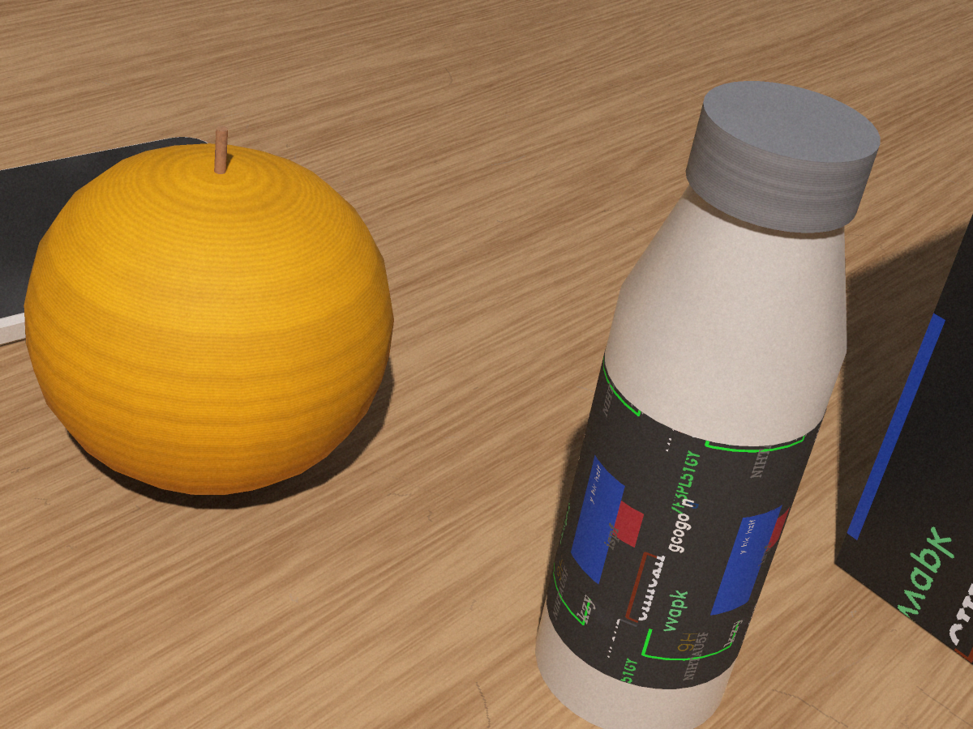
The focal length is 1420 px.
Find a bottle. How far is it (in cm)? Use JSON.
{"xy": [706, 411], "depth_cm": 24.6}
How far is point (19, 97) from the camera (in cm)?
48.5
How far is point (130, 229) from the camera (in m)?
0.293
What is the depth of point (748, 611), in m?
0.284
